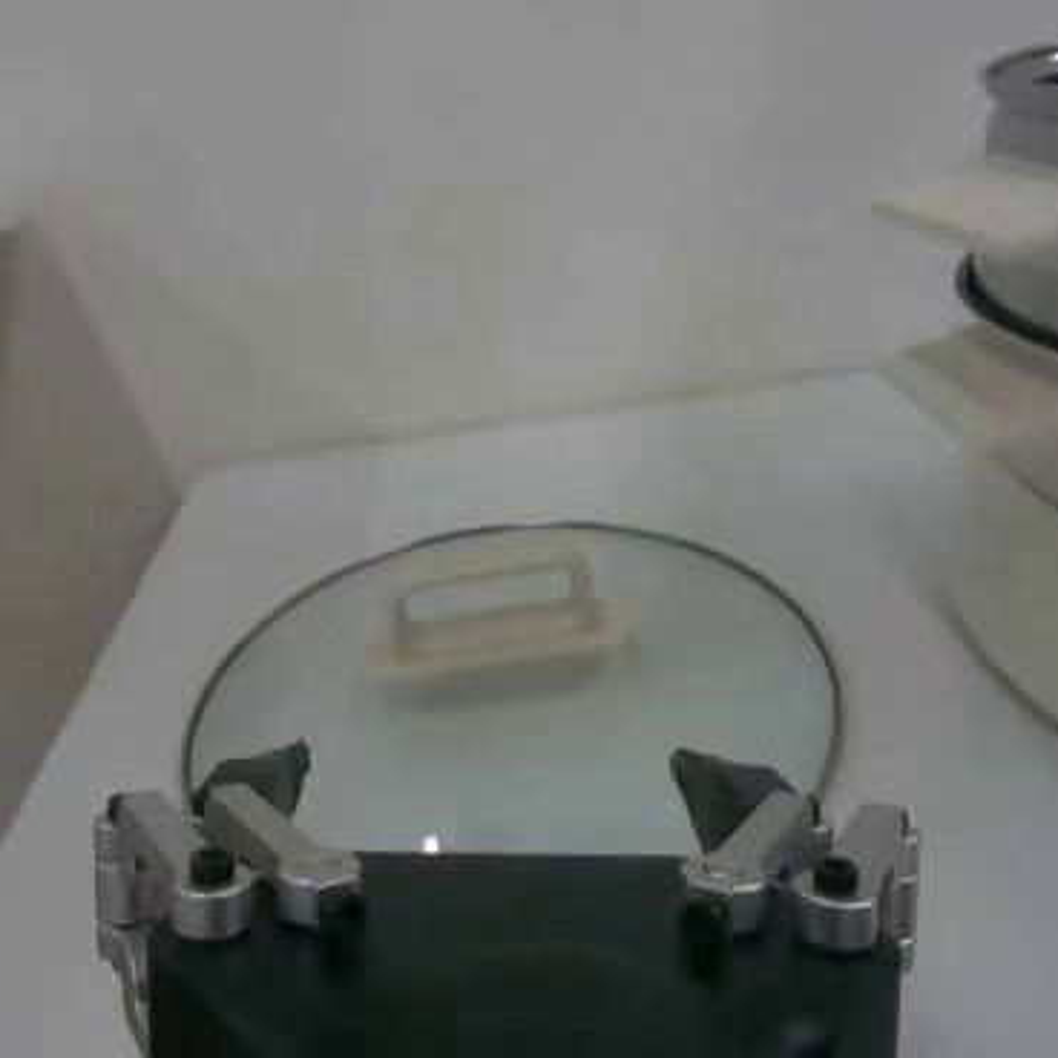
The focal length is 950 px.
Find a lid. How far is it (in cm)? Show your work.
Position in the image: (493, 674)
Endpoints: (208, 688), (835, 688)
Apparent size = 835 - 208 = 627 px
Real size: about 27.9 cm
Distance = focal length * real size / apparent size = 950 * 27.9 / 627 = 42.3 cm
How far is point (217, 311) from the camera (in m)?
0.642
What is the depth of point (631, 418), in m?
0.635
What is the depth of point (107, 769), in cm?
40.7
